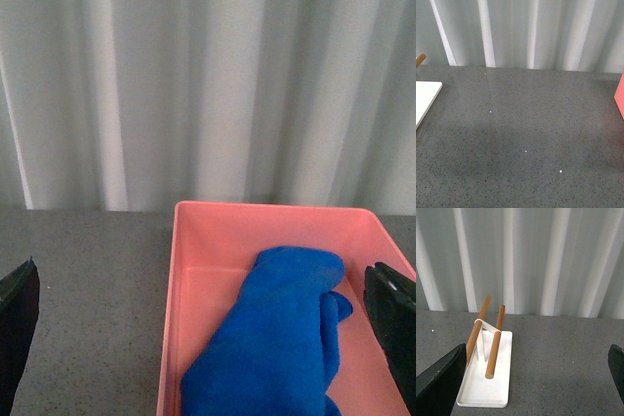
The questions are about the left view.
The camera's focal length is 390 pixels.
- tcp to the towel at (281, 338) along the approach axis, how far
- Something like 179 mm.
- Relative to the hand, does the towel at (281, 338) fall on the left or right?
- For the towel at (281, 338), it's right.
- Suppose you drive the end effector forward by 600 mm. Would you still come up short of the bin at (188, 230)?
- no
